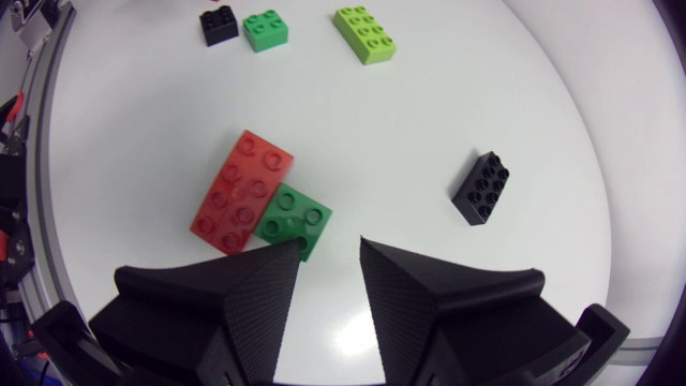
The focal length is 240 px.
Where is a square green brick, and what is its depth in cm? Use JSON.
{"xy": [292, 219], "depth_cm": 12.0}
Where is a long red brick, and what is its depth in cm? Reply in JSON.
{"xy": [241, 192], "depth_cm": 11.8}
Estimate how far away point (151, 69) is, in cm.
16.1
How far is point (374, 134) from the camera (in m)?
0.187
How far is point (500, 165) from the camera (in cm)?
18.9
